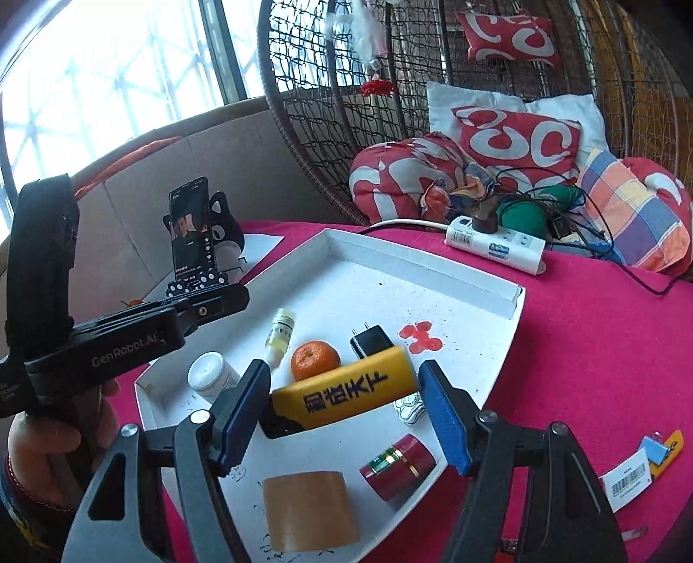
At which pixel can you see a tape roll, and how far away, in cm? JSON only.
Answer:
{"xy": [310, 511], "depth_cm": 10.4}

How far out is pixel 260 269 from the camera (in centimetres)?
38.5

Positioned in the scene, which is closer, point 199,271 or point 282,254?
point 199,271

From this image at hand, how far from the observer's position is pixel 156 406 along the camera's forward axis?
0.697ft

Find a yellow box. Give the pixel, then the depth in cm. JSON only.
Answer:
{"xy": [347, 394], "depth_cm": 10.5}

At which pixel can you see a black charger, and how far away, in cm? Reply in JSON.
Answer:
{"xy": [371, 342], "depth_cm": 21.5}

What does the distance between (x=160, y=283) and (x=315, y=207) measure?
49.5cm

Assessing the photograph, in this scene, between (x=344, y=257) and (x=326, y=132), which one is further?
(x=326, y=132)

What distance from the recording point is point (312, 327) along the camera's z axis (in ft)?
0.890

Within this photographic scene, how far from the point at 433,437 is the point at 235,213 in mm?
578

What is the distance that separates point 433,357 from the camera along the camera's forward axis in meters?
0.214

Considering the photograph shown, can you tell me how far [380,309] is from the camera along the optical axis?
270 millimetres

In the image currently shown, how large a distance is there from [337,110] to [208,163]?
31.7cm

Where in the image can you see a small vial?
[280,338]

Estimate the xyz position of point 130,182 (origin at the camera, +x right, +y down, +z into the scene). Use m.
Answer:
(-0.384, -0.199, 0.333)

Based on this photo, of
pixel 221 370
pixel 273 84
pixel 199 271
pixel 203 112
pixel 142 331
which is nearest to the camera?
pixel 142 331

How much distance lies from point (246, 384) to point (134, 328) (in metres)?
0.053

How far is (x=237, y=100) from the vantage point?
555mm

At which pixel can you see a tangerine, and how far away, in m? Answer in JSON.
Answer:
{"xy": [315, 360], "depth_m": 0.202}

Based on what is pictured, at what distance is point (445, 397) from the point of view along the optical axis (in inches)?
3.29

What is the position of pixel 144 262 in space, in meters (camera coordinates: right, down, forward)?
(-0.376, -0.057, 0.400)

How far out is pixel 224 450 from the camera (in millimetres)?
62

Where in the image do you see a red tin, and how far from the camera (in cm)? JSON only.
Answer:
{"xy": [396, 466], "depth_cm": 13.3}
